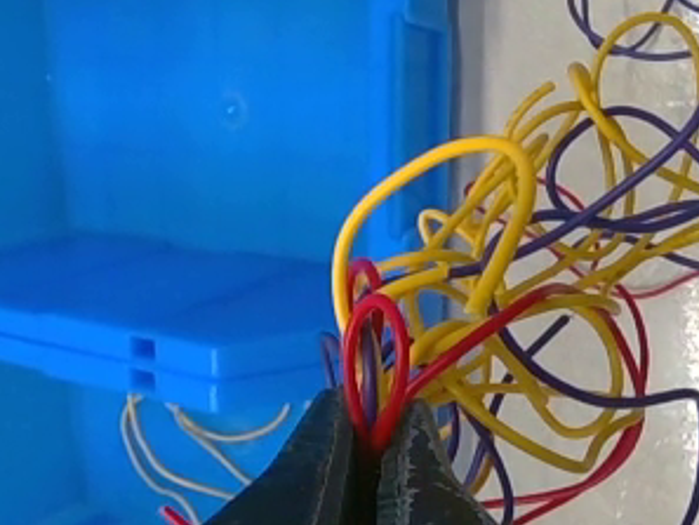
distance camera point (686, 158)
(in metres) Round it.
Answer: 0.30 metres
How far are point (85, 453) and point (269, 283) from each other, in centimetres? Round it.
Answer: 19 centimetres
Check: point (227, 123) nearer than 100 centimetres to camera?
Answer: Yep
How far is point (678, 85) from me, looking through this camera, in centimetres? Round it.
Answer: 31 centimetres
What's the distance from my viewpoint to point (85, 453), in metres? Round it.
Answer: 0.49 metres
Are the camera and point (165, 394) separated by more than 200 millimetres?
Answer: Yep
